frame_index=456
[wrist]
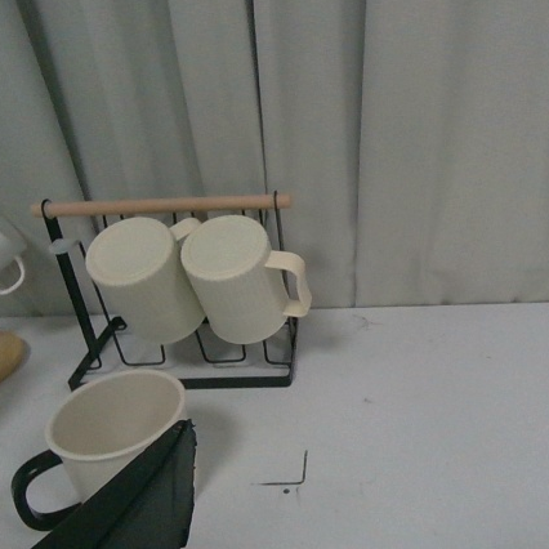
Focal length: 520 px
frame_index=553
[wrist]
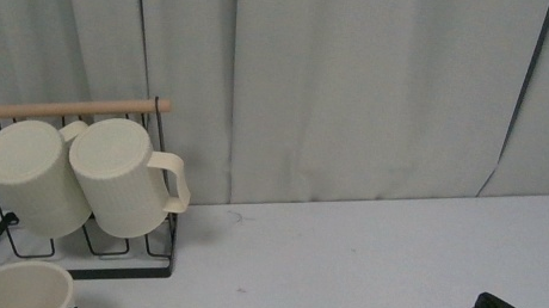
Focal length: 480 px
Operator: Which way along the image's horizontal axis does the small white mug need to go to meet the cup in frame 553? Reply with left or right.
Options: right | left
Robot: right
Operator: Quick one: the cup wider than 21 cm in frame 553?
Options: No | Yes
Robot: No
